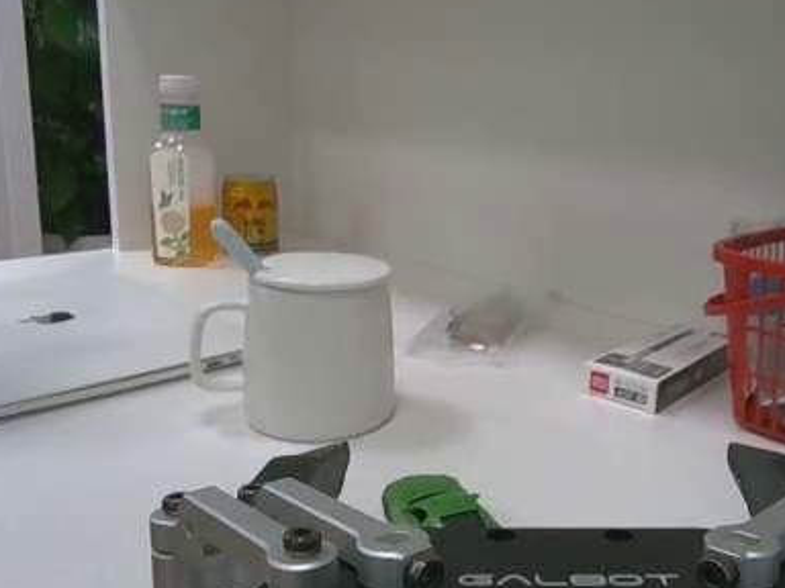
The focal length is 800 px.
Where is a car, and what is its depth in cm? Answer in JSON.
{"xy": [434, 499], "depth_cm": 36.2}
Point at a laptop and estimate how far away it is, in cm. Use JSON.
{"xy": [31, 341], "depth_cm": 57.3}
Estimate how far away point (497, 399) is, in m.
0.544
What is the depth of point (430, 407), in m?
0.526
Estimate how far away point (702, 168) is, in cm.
67.9
